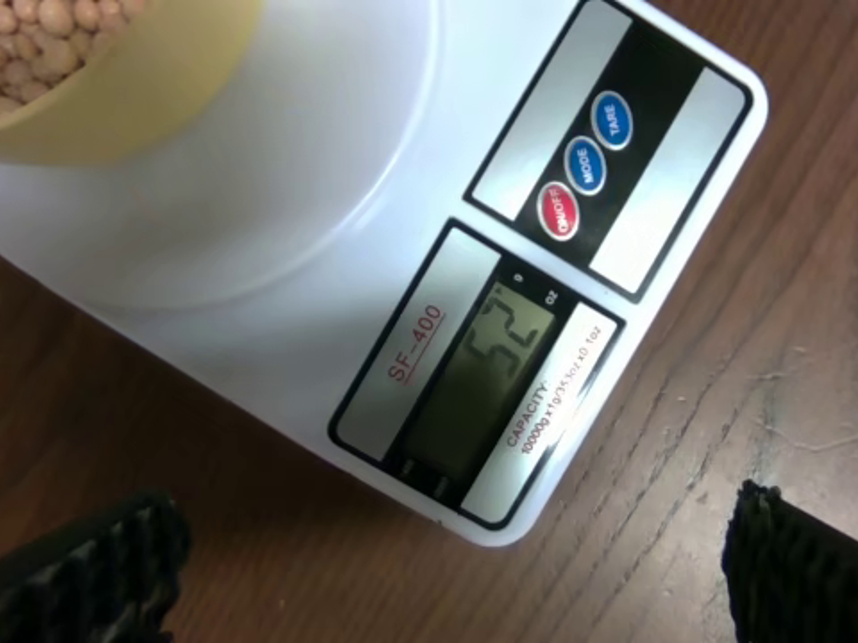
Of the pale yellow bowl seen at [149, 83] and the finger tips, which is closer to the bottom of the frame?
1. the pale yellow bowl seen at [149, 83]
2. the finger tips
2
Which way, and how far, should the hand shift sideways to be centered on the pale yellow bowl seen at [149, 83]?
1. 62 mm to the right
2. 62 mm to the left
2
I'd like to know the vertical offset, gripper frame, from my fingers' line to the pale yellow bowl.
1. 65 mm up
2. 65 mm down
1
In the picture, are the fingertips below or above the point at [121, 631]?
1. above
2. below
1
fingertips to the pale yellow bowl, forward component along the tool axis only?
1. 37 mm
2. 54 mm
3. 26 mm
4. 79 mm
2
